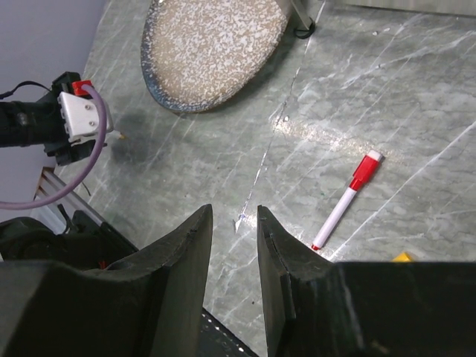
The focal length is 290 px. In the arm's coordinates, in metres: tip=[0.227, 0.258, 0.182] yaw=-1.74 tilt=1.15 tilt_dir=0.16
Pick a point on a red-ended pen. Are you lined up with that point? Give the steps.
Red-ended pen: pixel (362, 175)
Spot straight below the gripper: (339, 219)
Gap right in the picture ≈ 0.025 m
Gap up in the picture ≈ 0.041 m
Picture right, in the arm's axes = (cos(yaw), sin(yaw)) = (cos(-1.74), sin(-1.74)) = (-0.168, -0.986)
Picture up, in the arm's axes = (-sin(yaw), cos(yaw)) = (0.986, -0.168)
Move = gap right · picture right + gap up · picture up = 0.025 · (-0.168, -0.986) + 0.041 · (0.986, -0.168) = (0.036, -0.032) m
New position = tip + move = (0.227, 0.258) + (0.036, -0.032) = (0.263, 0.226) m
Length of the move = √(0.036² + (-0.032)²) = 0.048 m
Lined up (within 0.02 m)? 0.048 ≥ 0.02, so no
